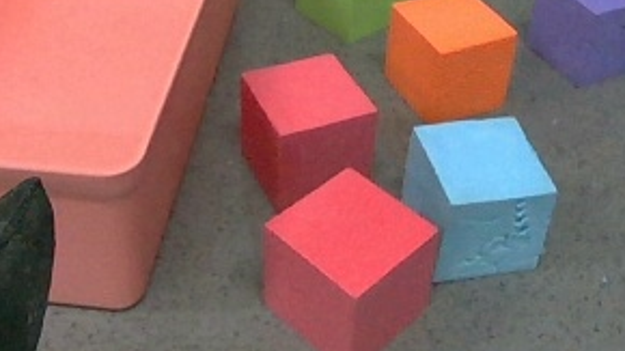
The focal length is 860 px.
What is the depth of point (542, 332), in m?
0.431
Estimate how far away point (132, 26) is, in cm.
63.8
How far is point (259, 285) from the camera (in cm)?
44.5
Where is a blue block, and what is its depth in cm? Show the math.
Position in the image: (479, 181)
Opposite edges: (470, 121), (491, 272)
Apparent size = sqrt((491 - 470)**2 + (272 - 121)**2) = 152 px
Physical size ~ 8.1 cm
Depth = focal length * physical size / apparent size = 860 * 8.1 / 152 = 45.8 cm
